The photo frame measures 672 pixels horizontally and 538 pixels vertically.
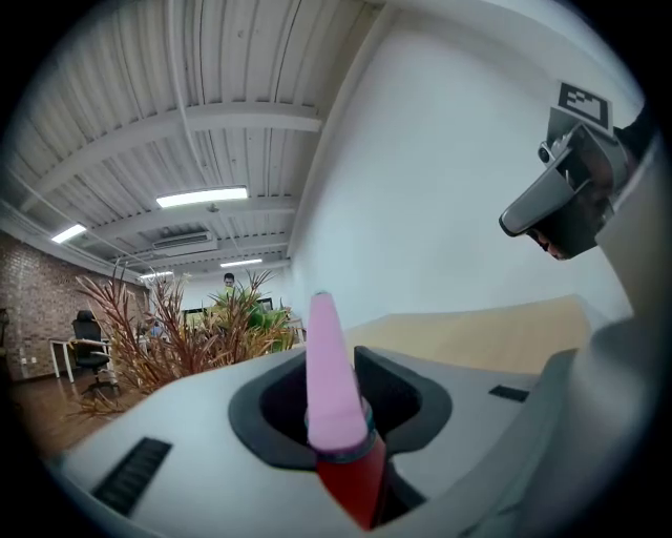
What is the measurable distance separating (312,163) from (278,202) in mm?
1287

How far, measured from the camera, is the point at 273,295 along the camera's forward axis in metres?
4.490

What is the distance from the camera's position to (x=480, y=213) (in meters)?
0.467

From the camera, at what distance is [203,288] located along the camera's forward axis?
3.811m

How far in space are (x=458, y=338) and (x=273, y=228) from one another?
4341 millimetres

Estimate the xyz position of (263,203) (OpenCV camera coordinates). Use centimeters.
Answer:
(-137.8, -123.4, 270.6)

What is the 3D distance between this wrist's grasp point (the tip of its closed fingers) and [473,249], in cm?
68.9

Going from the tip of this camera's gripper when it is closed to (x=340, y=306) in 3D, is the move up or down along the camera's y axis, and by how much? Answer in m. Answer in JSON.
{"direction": "down", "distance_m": 0.381}

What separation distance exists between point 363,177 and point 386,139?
0.339 metres

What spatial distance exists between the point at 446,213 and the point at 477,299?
1.285 feet

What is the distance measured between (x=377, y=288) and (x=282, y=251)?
411.4 centimetres

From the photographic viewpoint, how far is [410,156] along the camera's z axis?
71.3 centimetres

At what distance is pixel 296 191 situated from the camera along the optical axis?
2884 millimetres

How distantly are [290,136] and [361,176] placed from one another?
4.683ft

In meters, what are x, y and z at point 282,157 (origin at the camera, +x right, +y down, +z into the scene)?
(-0.798, -1.676, 2.022)

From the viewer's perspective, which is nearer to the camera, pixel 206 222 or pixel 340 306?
pixel 340 306

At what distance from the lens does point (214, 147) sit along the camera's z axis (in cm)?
145.7

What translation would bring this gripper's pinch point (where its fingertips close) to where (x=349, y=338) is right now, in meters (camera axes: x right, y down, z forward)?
(0.049, 0.260, 0.562)

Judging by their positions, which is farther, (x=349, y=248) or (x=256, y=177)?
(x=256, y=177)

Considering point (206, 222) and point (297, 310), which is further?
point (297, 310)

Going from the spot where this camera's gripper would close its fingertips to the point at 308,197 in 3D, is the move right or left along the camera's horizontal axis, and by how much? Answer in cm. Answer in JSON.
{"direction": "left", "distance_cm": 47.4}

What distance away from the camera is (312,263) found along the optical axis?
101.81 inches

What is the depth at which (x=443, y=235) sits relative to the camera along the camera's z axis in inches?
25.08

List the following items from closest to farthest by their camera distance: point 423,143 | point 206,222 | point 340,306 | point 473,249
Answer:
point 473,249 → point 423,143 → point 340,306 → point 206,222

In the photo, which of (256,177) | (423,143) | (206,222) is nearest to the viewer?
(423,143)

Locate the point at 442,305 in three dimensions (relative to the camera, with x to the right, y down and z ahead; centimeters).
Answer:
(51.1, 17.6, 67.0)

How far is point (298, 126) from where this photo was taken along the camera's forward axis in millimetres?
1315
